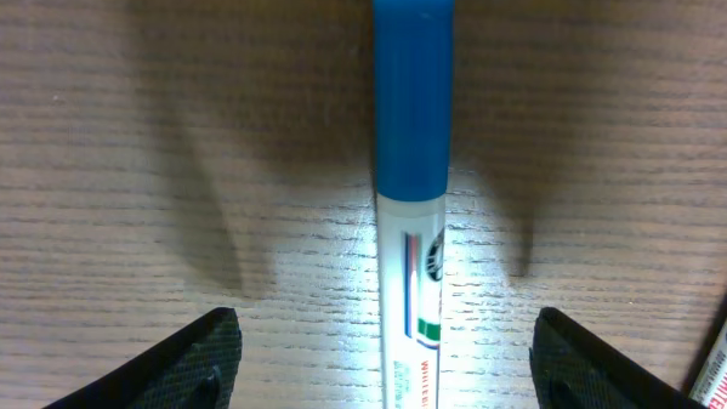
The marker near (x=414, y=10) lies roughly 7.1 centimeters from the fingertips.
